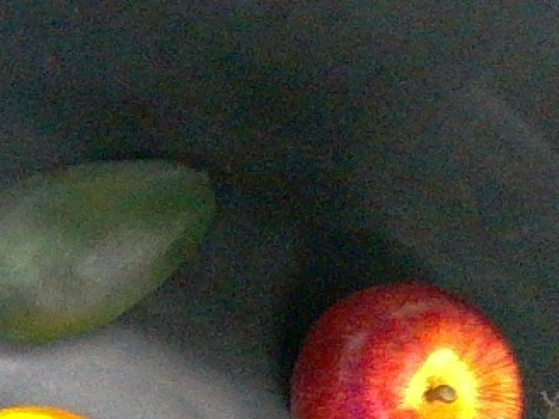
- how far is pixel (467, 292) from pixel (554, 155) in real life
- They're about 9.3 centimetres apart.
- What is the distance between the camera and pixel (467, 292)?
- Depth: 33.3 centimetres.
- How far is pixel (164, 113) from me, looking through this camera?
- It's about 30.6 centimetres away.
